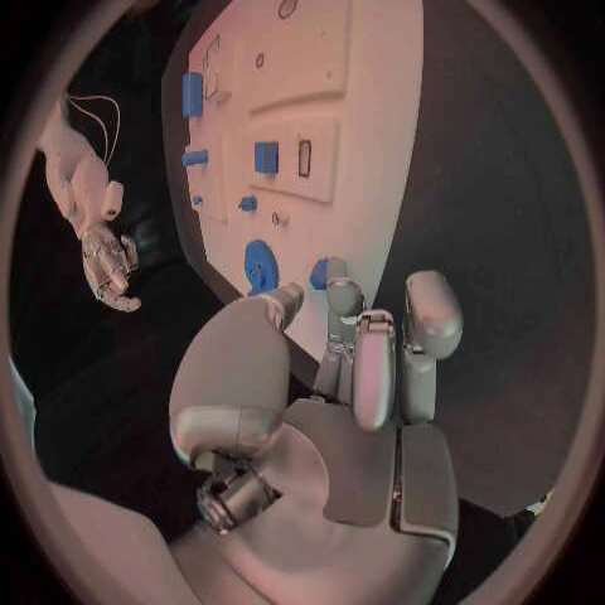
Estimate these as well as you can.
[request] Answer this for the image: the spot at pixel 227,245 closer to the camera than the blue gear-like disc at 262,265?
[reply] no
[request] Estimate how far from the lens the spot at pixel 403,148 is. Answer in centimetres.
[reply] 8.2 centimetres
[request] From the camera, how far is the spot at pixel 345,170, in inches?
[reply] 4.4 inches
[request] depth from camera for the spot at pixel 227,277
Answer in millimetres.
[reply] 322 millimetres
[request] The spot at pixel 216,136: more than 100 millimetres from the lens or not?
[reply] yes
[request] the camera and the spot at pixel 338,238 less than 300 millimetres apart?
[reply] yes
